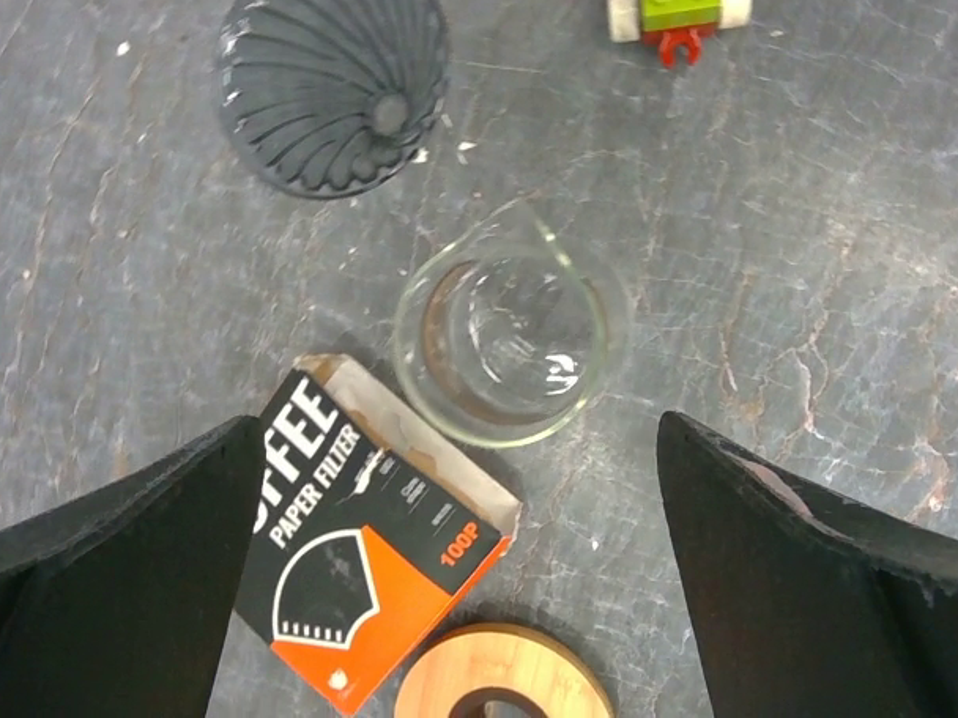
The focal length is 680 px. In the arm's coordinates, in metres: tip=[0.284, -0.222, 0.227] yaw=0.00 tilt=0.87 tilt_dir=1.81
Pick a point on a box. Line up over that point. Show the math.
Box: at (388, 520)
Where the gripper would land: (573, 360)
Error right in the image ≈ -0.082 m
Error up in the image ≈ -0.074 m
Image right, in the arm's axes = (cos(yaw), sin(yaw)) = (cos(0.00), sin(0.00)) = (1.000, 0.000)
Image up, in the arm's axes = (-sin(yaw), cos(yaw)) = (0.000, 1.000)
Move = error right · image right + error up · image up = -0.082 · (1.000, 0.000) + (-0.074) · (0.000, 1.000) = (-0.082, -0.074) m
Goal = tip + move = (0.284, -0.222) + (-0.082, -0.074) = (0.202, -0.296) m
Length of the move = √((-0.082)² + (-0.074)²) = 0.110 m
Lined up before moving (within 0.02 m)? 0.110 ≥ 0.02, so no
